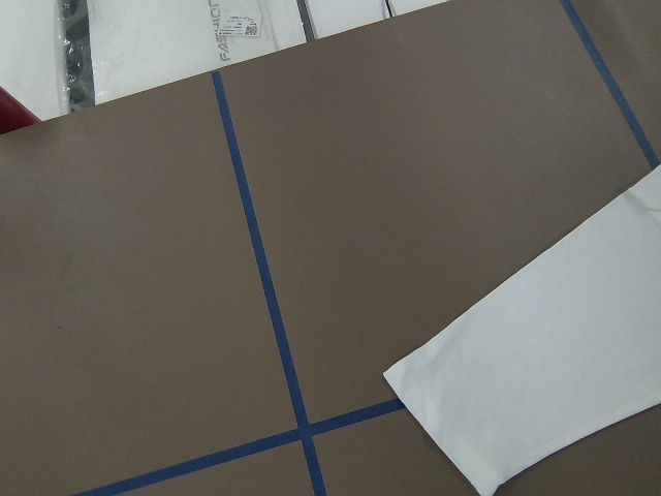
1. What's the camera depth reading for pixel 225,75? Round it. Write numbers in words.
fifty-five centimetres
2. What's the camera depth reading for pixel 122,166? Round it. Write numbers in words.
fifty-two centimetres
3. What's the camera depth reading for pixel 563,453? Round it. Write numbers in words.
forty-one centimetres
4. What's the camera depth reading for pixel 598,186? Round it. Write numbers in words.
forty-seven centimetres
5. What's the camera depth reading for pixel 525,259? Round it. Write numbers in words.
forty-six centimetres
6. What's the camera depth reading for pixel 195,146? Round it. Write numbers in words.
fifty-two centimetres
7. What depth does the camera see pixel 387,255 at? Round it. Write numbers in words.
forty-seven centimetres
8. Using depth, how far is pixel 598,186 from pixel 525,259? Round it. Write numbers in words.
eleven centimetres
